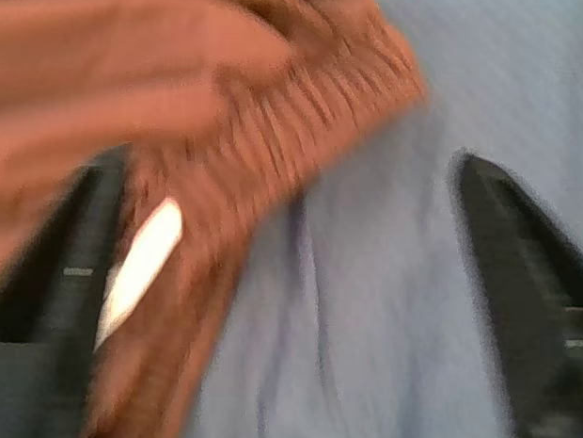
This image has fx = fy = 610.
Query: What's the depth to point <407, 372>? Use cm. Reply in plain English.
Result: Point <407, 372> lies at roughly 24.7 centimeters from the camera.
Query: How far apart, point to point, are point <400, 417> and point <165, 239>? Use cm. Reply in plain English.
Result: Going straight from point <400, 417> to point <165, 239> covers 11.4 centimeters.
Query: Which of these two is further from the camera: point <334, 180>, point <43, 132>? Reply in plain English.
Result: Of point <334, 180> and point <43, 132>, the one farther from the camera is point <334, 180>.
